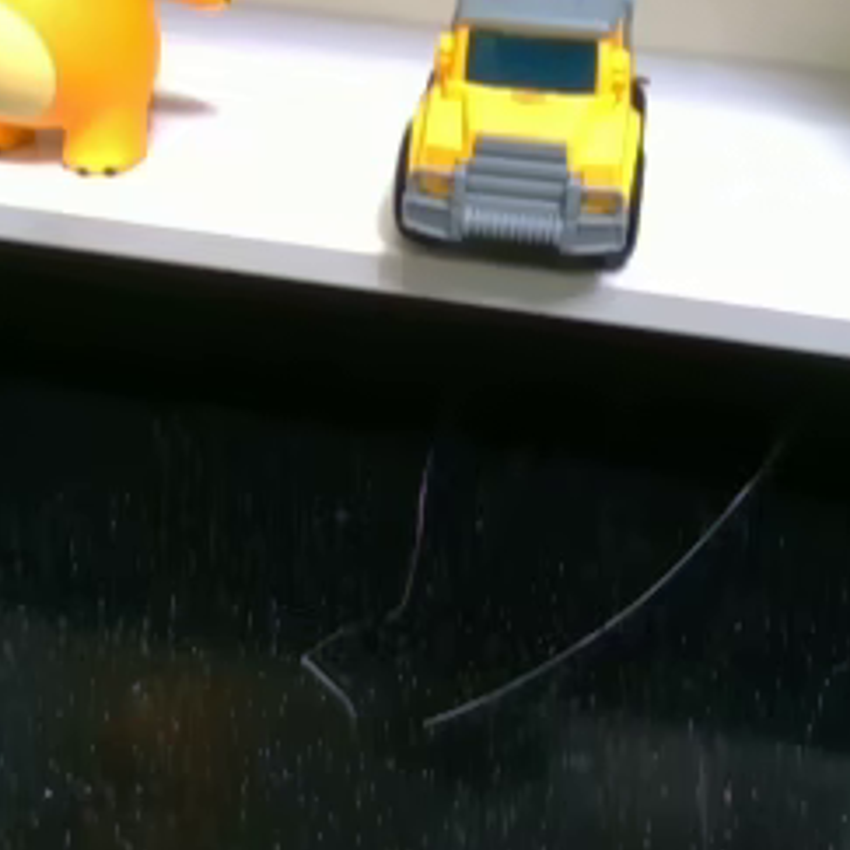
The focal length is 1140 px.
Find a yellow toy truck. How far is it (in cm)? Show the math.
Location: (526, 134)
Endpoints: (433, 78), (644, 104)
Apparent size = sqrt((644 - 433)**2 + (104 - 78)**2) = 213 px
True size ~ 5.4 cm
Distance from the camera = focal length * true size / apparent size = 1140 * 5.4 / 213 = 28.9 cm
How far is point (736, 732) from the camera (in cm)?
29.5
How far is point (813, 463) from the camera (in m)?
0.39
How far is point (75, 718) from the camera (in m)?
0.29
